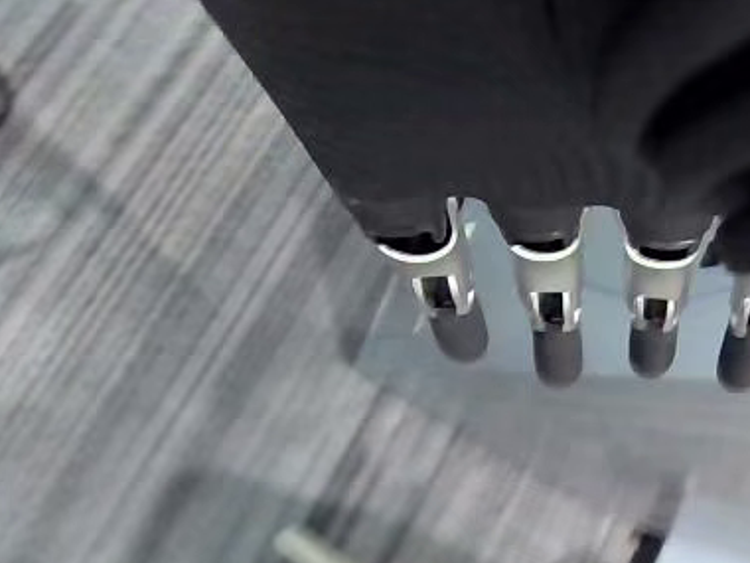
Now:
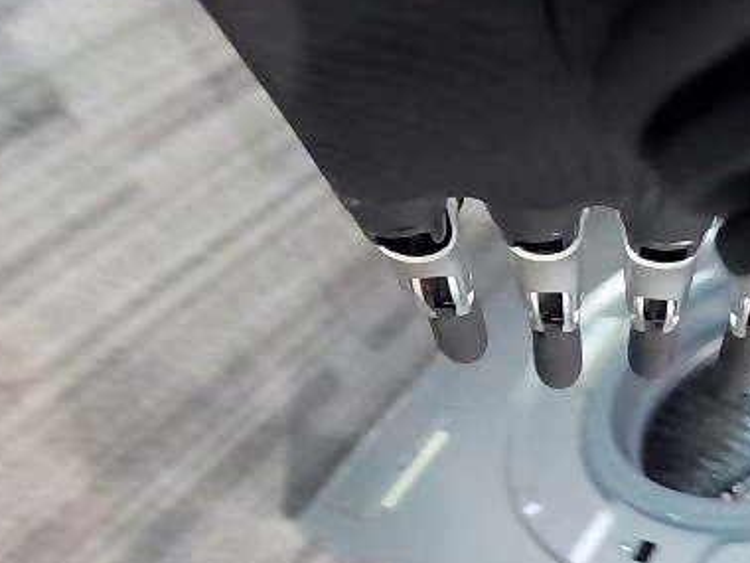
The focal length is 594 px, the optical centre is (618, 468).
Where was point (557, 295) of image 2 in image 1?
on the gripper
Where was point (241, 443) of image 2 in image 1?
[280, 284]
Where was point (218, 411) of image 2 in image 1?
[245, 251]
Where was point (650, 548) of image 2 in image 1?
hidden
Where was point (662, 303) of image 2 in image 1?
on the gripper
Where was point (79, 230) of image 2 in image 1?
[39, 58]
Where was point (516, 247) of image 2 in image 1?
on the gripper
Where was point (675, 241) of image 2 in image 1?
on the gripper
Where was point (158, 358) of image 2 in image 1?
[165, 196]
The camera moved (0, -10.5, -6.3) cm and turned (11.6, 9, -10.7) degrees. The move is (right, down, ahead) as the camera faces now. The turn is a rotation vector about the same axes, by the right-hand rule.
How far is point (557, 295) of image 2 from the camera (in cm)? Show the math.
In image 1: it moves with the camera, so can't triangulate
Depth ≈ 15.2 cm
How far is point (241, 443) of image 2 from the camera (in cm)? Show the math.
In image 1: (280, 284)
Lens distortion: small
Corrected for the turn = (280, 284) rotated by (-11.6, -9, 10.7) degrees = (200, 327)
Shift in y = 327 - 443 = -116 px
Pixels from centre = 327 - 468 = -141 px
Depth = (focal length × move down - pixels from centre × move ahead) / shift = (594 × (-10.5) - (-141) × (-6.3)) / (-116) = (-6237 - 888.3) / (-116) = -7125.3 / (-116) = 61.4 cm
